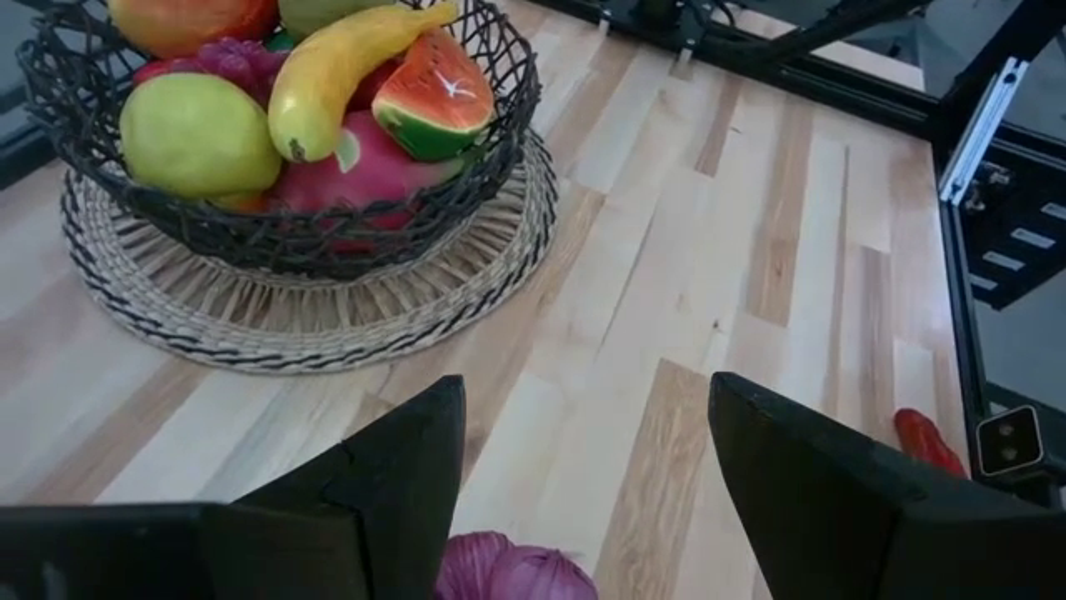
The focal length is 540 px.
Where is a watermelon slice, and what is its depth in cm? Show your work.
Pixel: (430, 105)
Edge pixels: (400, 65), (473, 138)
Apparent size = sqrt((473 - 400)^2 + (138 - 65)^2) = 103 px
Real size: about 6.3 cm
Distance = focal length * real size / apparent size = 540 * 6.3 / 103 = 33.0 cm
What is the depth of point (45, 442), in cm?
29.8
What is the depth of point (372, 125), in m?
0.337
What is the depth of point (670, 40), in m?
0.650
